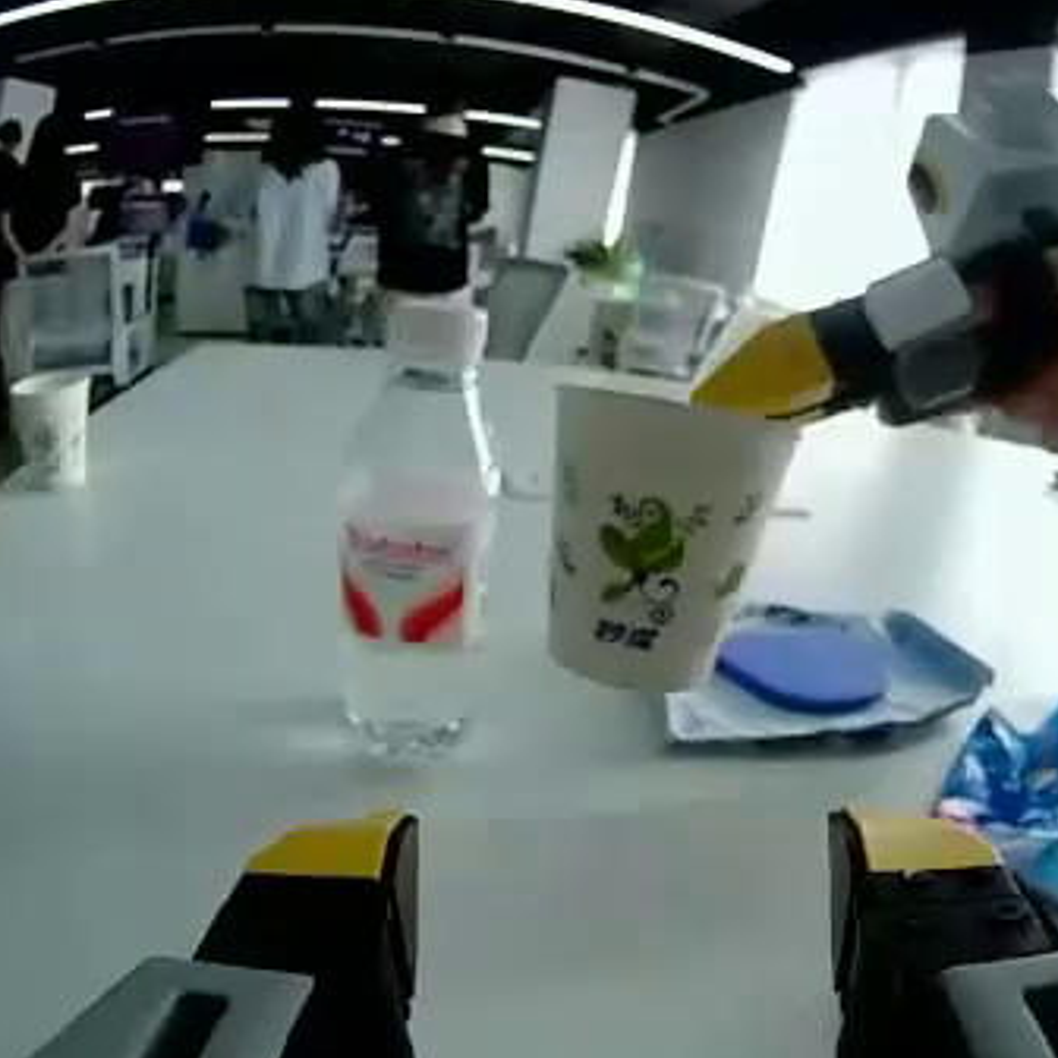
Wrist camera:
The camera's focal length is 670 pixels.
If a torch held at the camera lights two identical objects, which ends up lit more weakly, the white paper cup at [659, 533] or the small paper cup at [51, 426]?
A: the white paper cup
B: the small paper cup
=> B
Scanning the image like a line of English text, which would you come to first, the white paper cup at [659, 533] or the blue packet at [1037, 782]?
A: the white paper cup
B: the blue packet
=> A
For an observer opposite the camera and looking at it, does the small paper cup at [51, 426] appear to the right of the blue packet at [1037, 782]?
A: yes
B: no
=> A
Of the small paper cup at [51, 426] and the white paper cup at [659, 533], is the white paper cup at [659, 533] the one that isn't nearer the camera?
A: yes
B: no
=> B
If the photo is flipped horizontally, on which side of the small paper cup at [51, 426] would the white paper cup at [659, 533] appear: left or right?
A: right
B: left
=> B
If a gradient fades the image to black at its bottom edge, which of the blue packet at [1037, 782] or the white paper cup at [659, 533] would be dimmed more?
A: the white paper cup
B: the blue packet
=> B
